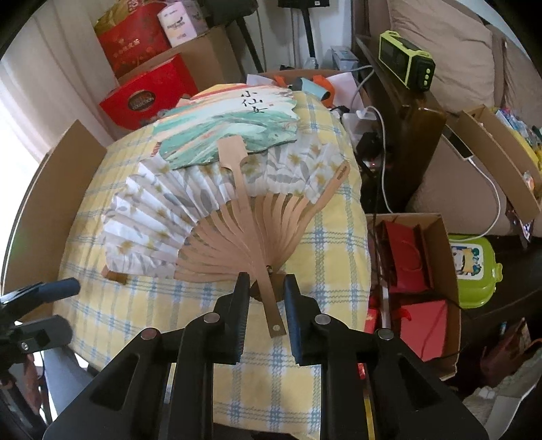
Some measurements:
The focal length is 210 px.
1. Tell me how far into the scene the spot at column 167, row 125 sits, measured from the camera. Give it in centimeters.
23.1 cm.
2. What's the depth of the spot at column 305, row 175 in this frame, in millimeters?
180 mm.
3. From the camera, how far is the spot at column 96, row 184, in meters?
0.284 m.
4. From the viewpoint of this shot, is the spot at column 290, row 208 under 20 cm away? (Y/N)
Y.
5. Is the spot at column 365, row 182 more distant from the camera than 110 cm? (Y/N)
N.
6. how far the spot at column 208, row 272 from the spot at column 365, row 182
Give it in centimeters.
41.1 cm.
